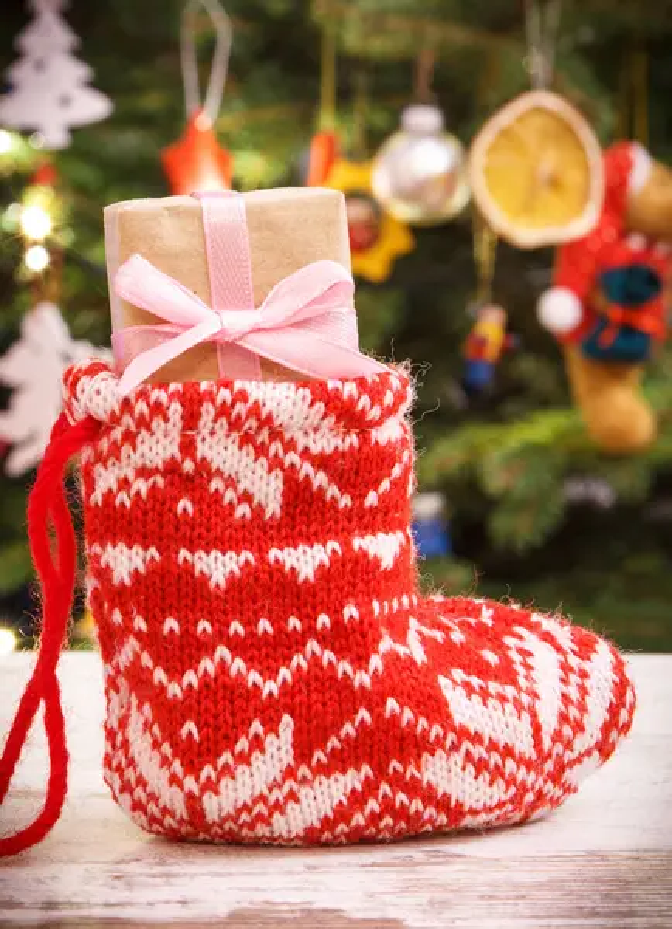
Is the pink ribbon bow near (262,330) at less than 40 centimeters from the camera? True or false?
False
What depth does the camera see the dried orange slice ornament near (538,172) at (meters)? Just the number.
0.907
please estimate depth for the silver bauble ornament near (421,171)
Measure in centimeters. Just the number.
90.2
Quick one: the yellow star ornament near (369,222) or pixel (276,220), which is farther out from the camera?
yellow star ornament near (369,222)
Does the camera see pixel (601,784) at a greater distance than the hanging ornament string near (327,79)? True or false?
False
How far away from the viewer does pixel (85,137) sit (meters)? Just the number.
1.086
